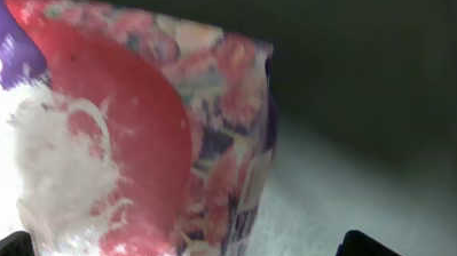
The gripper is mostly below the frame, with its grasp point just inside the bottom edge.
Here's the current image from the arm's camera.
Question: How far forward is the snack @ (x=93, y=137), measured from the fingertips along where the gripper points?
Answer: The snack @ (x=93, y=137): 2.1 cm.

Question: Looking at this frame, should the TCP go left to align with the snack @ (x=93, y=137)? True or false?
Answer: True.

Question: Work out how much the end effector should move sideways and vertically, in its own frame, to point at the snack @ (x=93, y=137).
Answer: The gripper should go 2.5 cm left and 2.2 cm up.

